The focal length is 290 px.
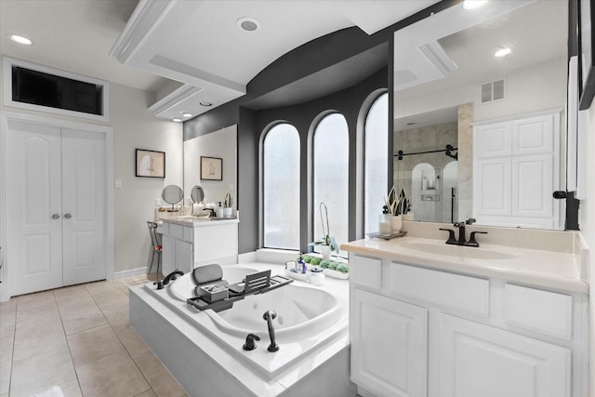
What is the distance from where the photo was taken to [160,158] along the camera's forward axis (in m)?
4.49

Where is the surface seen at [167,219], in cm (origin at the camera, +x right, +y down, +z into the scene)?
(-172, 28, 383)

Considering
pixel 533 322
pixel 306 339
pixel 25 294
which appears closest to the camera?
pixel 533 322

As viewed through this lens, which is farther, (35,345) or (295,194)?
(295,194)

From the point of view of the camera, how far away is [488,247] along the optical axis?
1616 mm

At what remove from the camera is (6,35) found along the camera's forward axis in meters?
2.88

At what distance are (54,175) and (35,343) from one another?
2.19 meters

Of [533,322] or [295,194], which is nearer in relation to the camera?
[533,322]

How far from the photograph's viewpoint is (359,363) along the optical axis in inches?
64.1

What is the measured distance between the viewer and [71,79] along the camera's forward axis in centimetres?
377

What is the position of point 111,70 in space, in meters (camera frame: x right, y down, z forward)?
(-2.38, -1.64, 3.68)

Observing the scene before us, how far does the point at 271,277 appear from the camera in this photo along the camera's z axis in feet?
9.09

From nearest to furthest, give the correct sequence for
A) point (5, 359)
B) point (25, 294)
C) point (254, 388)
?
point (254, 388), point (5, 359), point (25, 294)

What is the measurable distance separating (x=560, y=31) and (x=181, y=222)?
3.65m

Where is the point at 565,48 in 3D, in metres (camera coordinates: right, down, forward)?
(1.36, -0.76, 1.46)

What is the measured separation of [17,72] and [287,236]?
3.80 m

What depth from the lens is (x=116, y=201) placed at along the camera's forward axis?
411cm

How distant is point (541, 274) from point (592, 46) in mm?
814

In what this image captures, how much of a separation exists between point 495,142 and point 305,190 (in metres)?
2.15

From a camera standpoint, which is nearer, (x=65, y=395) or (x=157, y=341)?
(x=65, y=395)

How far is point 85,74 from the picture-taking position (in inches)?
150

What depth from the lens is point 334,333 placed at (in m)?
1.73

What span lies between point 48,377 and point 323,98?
3.34 metres
